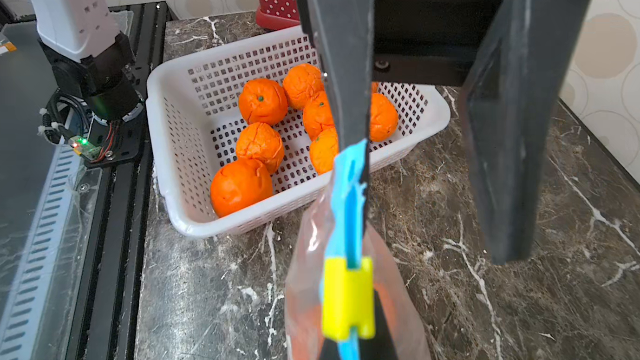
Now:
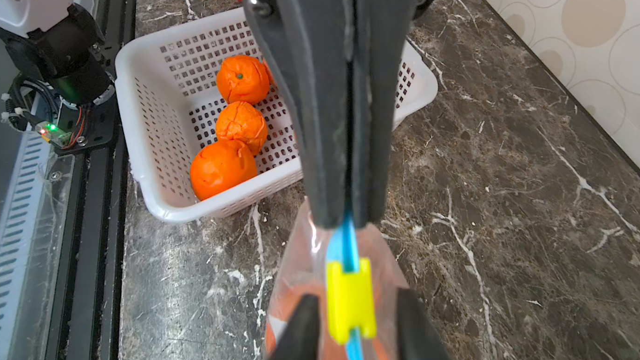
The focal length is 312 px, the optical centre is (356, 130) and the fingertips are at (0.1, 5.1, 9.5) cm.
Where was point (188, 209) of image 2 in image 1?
[208, 224]
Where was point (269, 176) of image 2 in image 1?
[285, 196]
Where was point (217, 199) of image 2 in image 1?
[235, 217]
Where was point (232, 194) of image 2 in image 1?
[249, 212]
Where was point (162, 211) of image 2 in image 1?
[184, 225]
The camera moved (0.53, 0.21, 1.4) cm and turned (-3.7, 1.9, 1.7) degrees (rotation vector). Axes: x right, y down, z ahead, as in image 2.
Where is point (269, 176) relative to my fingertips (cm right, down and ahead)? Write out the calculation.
Same point in image 1: (285, 196)
Lens distortion: small
Without the rotation = (285, 196) rotated by (3.7, -1.9, -1.7) degrees = (277, 178)
Disparity in x = 277 − 269 = 8 px, too small to triangulate
Depth by eye ≈ 31.3 cm
Right of the camera ≈ -8.7 cm
Down from the camera ≈ 4.3 cm
Offset = (right, down, depth) − fingertips = (-8.7, 4.3, 31.3) − (0.1, 5.1, 9.5) = (-8.8, -0.8, 21.8) cm
Between the fingers? no
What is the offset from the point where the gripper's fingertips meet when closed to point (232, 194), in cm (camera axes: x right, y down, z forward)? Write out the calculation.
Same point in image 1: (249, 212)
Lens distortion: small
Without the rotation = (249, 212) rotated by (3.7, -1.9, -1.7) degrees = (241, 195)
Disparity in x = 241 − 232 = 9 px, too small to triangulate
Depth by eye ≈ 29.9 cm
Right of the camera ≈ -11.9 cm
Down from the camera ≈ 5.8 cm
Offset = (right, down, depth) − fingertips = (-11.9, 5.8, 29.9) − (0.1, 5.1, 9.5) = (-12.0, 0.7, 20.4) cm
Between the fingers? no
